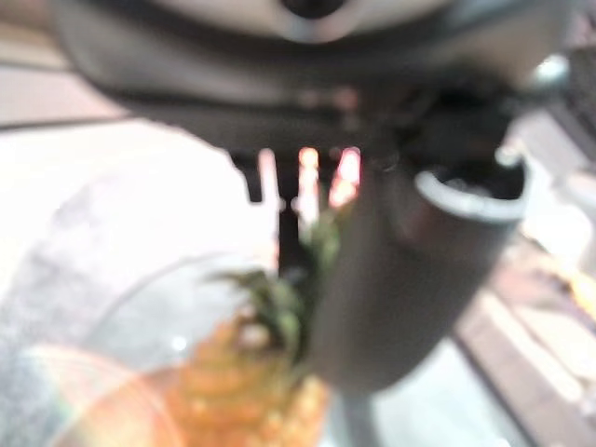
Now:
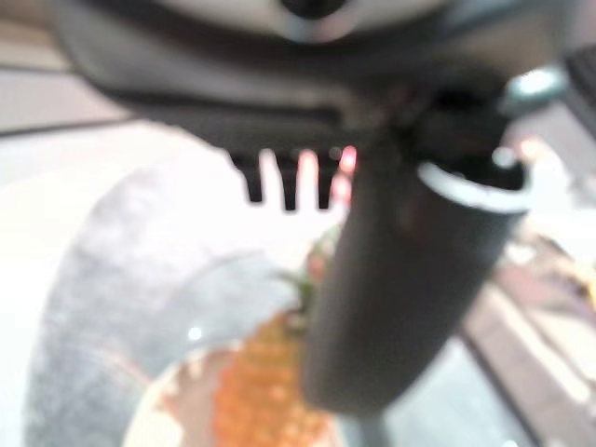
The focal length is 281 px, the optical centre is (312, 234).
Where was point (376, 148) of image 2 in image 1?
on the gripper
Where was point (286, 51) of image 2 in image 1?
on the gripper
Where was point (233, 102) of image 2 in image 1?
on the gripper
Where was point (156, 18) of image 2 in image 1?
on the gripper
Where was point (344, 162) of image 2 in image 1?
hidden
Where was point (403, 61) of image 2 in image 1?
on the gripper
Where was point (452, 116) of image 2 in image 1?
on the gripper
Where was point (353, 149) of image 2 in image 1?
on the gripper
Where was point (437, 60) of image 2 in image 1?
on the gripper
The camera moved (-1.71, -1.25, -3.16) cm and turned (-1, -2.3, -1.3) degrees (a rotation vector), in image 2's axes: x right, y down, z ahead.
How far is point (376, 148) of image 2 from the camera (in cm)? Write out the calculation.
Same point in image 1: it moves with the camera, so can't triangulate
Estimated depth ≈ 6.0 cm
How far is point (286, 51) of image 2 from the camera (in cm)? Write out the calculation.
Same point in image 1: it moves with the camera, so can't triangulate
Estimated depth ≈ 4.0 cm
